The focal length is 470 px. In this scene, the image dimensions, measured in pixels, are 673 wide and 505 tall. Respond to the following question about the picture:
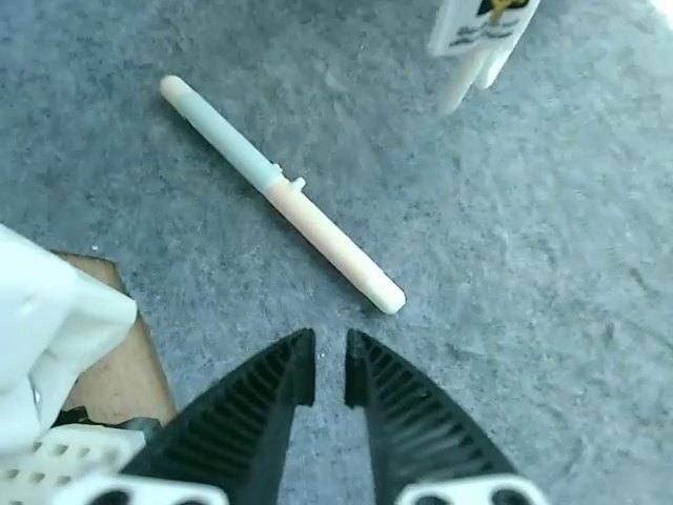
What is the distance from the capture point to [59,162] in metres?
0.21

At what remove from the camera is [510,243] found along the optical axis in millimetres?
202

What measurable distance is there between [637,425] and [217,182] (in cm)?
19.7

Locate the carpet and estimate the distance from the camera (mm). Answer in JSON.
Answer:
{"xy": [547, 264], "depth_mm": 200}

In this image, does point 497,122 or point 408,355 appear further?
point 497,122

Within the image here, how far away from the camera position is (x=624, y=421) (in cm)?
18.4

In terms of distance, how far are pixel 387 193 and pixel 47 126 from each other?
0.15m

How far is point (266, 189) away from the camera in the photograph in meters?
0.20

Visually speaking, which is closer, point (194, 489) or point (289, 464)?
point (194, 489)

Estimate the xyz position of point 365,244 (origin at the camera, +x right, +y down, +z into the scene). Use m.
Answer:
(0.007, -0.004, 0.201)

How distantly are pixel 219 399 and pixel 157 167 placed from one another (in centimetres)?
14.1

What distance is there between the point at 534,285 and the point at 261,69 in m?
0.16

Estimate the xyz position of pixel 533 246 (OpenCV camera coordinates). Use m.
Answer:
(0.078, -0.003, 0.202)

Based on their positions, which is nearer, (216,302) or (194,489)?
(194,489)

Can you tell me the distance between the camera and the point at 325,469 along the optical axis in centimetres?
17.8

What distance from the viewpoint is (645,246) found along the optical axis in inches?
7.99

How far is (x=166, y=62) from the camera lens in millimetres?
223

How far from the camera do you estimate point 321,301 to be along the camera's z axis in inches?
7.65
